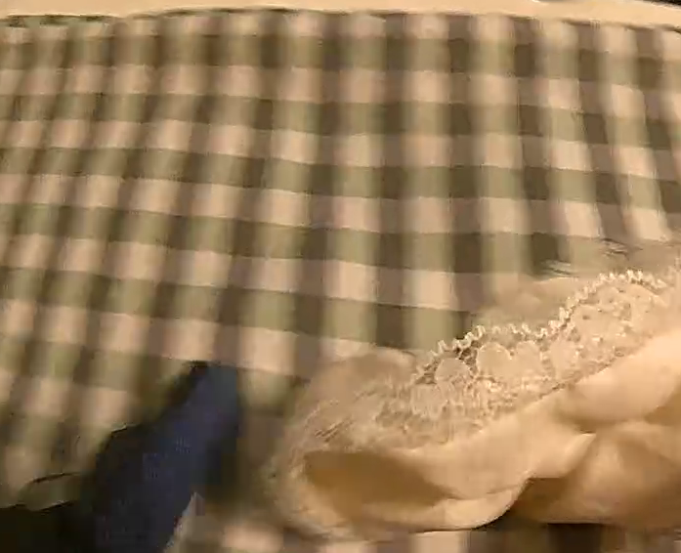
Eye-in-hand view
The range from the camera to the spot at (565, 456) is 8 cm.
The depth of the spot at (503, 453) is 7 cm.
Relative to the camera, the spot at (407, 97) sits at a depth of 13 cm.
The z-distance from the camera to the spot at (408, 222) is 11 cm.
